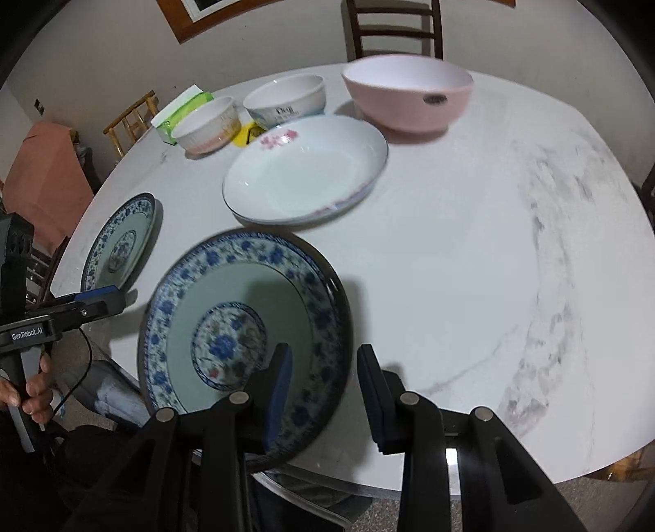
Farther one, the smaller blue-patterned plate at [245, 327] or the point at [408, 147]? The farther one is the point at [408, 147].
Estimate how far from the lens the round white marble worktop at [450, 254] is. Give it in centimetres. Looks like 18.1 cm.
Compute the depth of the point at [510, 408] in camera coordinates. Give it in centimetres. 12.3 cm.
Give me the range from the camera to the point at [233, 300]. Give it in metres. 0.199 m from the camera.
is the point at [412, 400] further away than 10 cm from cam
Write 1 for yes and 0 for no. 0
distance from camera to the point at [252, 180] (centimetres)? I'd estimate 25.7 cm.
